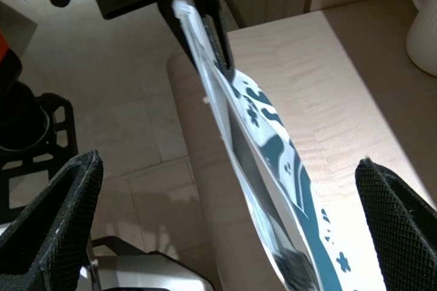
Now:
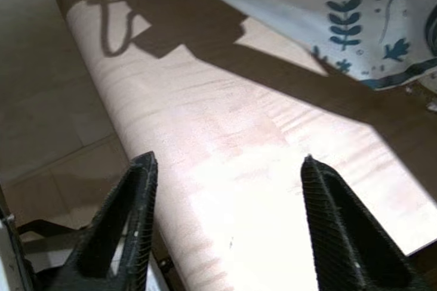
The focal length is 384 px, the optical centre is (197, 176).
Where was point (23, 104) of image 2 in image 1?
[113, 111]
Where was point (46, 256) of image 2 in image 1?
[115, 276]
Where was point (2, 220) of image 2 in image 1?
[87, 267]
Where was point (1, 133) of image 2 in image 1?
[89, 137]
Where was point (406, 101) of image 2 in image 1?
out of view
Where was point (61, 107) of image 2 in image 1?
[146, 119]
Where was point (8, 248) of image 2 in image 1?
out of view
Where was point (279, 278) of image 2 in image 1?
out of view
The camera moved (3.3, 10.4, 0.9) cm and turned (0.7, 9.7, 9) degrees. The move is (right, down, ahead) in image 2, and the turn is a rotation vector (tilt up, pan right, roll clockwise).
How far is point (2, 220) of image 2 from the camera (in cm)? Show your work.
In image 1: (87, 267)
Lens distortion: small
Without the rotation = (87, 267) rotated by (-0.7, -9.7, -9) degrees = (30, 300)
Parallax in y = 300 - 220 = 80 px
Pixels from centre = 300 - 176 = 124 px
Depth = (focal length * move down - pixels from centre * move ahead) / parallax = (384 * 10.4 - 124 * 0.9) / 80 = (3993.6 - 111.6) / 80 = 3882 / 80 = 48.5 cm
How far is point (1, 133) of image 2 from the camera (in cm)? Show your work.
In image 1: (89, 137)
Lens distortion: small
Without the rotation = (89, 137) rotated by (-0.7, -9.7, -9) degrees = (10, 163)
Parallax in y = 163 - 133 = 30 px
Pixels from centre = 163 - 176 = -13 px
Depth = (focal length * move down - pixels from centre * move ahead) / parallax = (384 * 10.4 - (-13) * 0.9) / 30 = (3993.6 - (-11.7)) / 30 = 4005.3 / 30 = 133.5 cm
